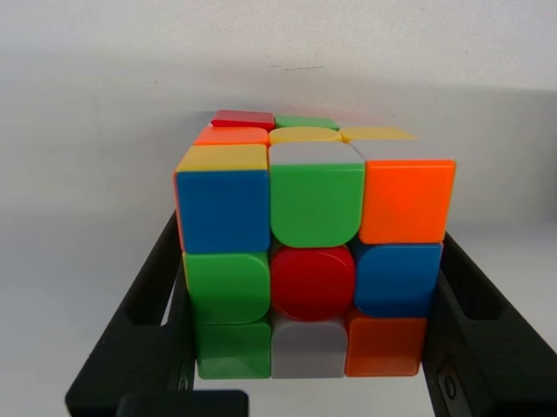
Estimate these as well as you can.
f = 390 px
object width the cube at pixel (311, 252): 2.0 cm
viewer distance to the cube at pixel (311, 252): 8.8 cm
